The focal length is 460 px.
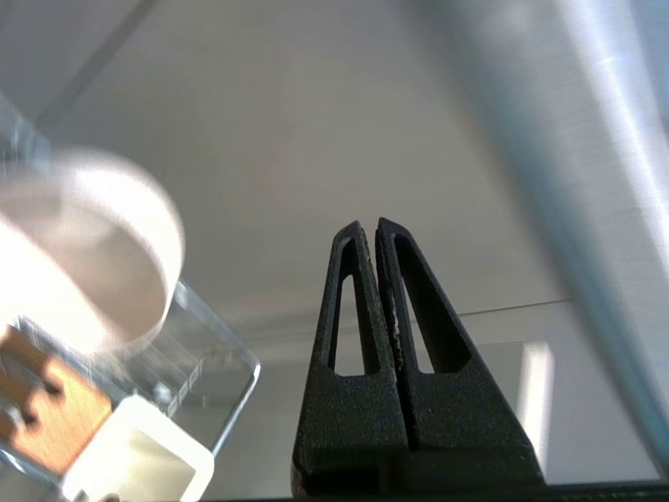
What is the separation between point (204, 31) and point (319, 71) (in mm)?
76

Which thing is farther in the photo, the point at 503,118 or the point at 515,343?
the point at 515,343

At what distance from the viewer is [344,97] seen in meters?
0.286

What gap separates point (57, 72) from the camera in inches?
13.35

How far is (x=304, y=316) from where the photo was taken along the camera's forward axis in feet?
1.517

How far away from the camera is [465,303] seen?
37.5 centimetres

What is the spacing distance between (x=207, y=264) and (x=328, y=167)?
191 millimetres

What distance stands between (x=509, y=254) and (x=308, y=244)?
160 millimetres

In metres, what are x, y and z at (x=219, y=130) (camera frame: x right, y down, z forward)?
(-0.084, -0.087, 0.333)

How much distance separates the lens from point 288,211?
368 millimetres

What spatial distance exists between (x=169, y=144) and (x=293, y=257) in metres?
0.137

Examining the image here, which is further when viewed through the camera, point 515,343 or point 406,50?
point 515,343

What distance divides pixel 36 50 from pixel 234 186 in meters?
0.167

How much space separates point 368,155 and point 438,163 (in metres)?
0.047

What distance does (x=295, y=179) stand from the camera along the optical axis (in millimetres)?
342

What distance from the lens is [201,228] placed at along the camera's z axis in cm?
41.7

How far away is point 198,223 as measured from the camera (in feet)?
1.353

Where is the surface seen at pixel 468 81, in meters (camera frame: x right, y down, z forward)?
(0.072, -0.092, 0.247)

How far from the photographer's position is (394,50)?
0.832ft

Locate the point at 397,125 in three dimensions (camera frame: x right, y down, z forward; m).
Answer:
(0.039, -0.078, 0.287)
